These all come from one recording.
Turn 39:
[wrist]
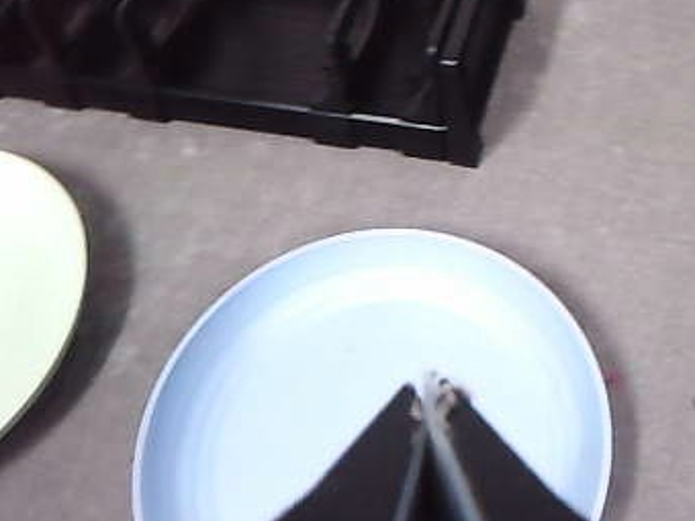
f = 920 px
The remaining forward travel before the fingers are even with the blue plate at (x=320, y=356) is two hundred sixty-six millimetres.
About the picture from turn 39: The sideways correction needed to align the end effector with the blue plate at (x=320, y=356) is fifty-four millimetres to the left.
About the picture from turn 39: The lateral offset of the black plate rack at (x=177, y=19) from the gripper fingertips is one hundred forty-nine millimetres to the left.
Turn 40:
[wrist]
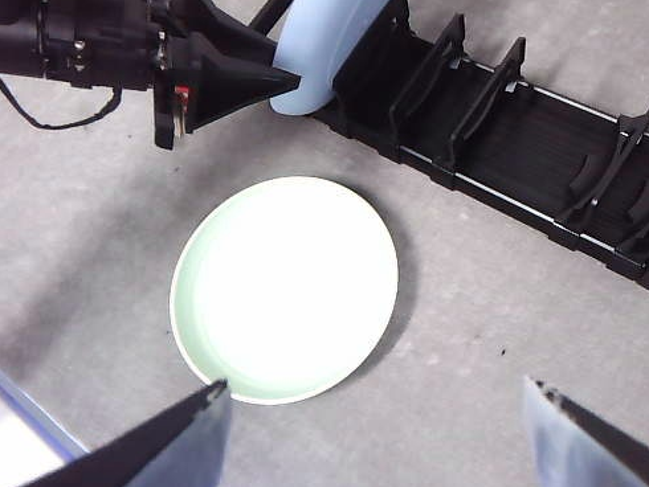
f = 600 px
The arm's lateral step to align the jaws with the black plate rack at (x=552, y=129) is one hundred forty-one millimetres to the right.
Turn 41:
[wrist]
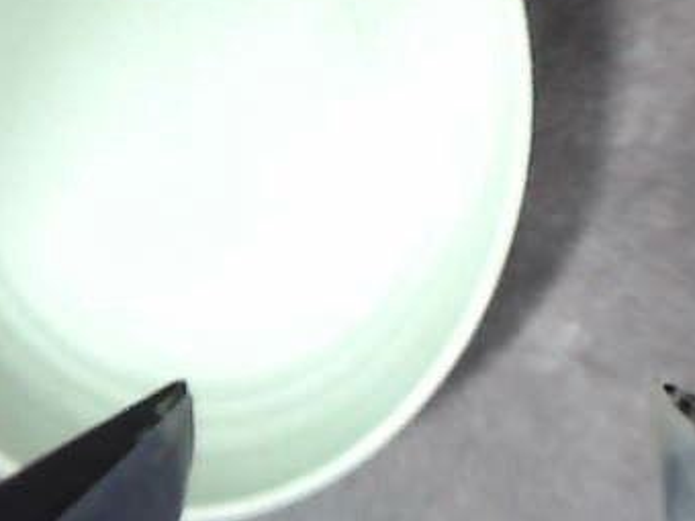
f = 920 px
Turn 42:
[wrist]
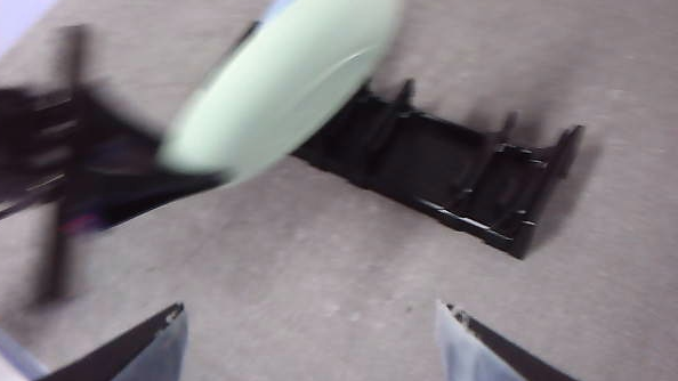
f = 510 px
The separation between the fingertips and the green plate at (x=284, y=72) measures two hundred forty-two millimetres.
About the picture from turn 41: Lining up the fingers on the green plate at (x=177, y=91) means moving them sixty-nine millimetres to the left and eighteen millimetres up.
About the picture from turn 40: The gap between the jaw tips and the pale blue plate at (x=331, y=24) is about three hundred sixty-seven millimetres.
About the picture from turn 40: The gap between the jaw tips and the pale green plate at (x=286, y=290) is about three hundred ninety-nine millimetres.
